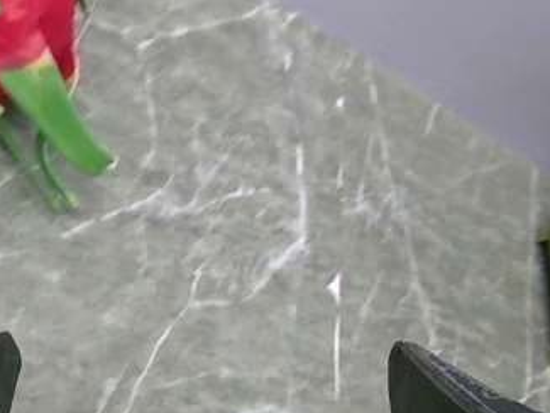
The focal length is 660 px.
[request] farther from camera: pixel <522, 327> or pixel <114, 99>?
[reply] pixel <522, 327>
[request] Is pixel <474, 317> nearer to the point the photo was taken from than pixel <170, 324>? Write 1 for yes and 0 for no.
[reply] 0
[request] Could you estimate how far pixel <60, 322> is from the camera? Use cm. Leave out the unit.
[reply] 33.3
